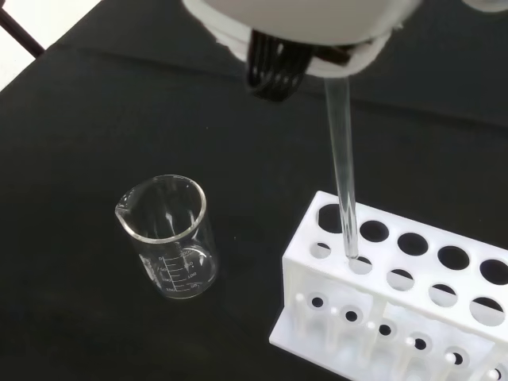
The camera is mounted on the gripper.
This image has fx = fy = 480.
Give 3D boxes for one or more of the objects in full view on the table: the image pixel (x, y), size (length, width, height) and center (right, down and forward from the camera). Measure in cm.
1. clear glass beaker: [165, 219], [6.9, 6.6, 9.8], [-6.9, 4.5, 42.3] cm

